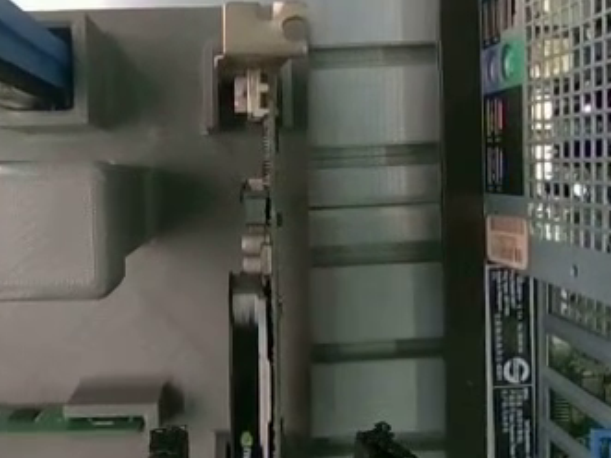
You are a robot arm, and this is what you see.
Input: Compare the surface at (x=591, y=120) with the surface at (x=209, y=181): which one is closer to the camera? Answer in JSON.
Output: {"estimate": "surface at (x=591, y=120)"}
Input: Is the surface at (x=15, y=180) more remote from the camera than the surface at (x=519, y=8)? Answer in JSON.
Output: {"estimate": false}
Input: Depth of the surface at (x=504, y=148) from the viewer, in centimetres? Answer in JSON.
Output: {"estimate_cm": 26.1}
